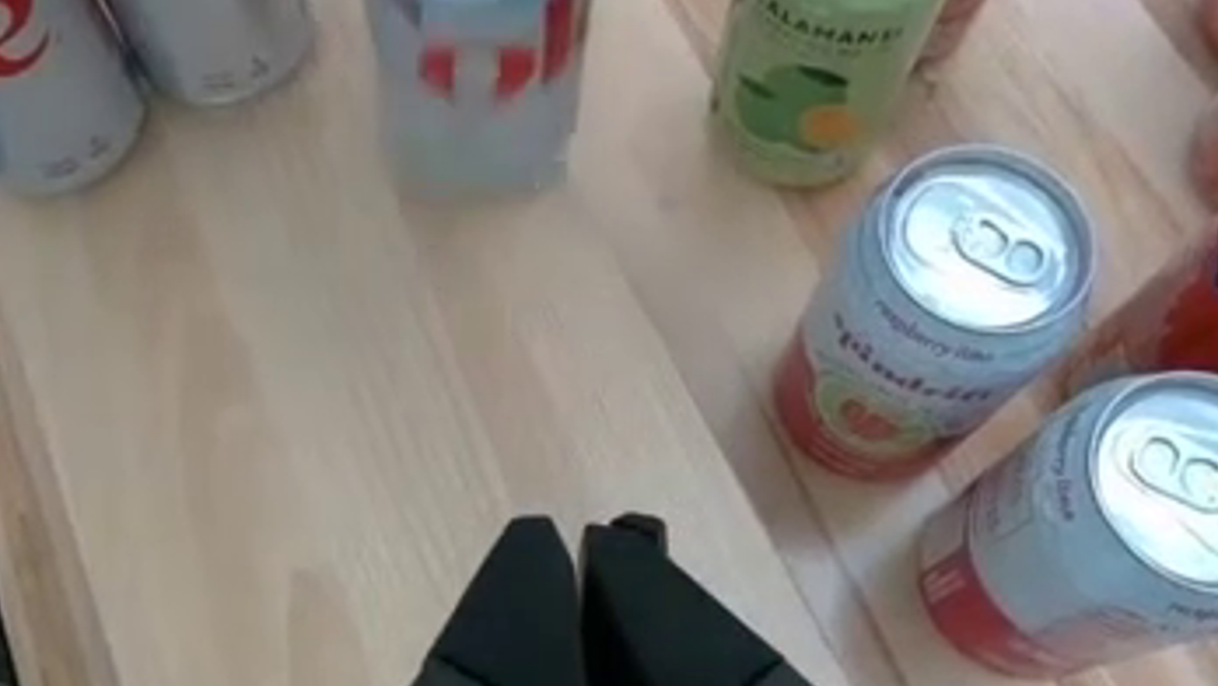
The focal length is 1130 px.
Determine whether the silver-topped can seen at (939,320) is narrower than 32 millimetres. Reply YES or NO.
NO.
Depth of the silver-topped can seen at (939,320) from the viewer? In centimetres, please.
28.7 centimetres.
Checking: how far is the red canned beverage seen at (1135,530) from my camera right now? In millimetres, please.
264 millimetres.
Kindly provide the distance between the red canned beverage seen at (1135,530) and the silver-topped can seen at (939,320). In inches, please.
2.6 inches.
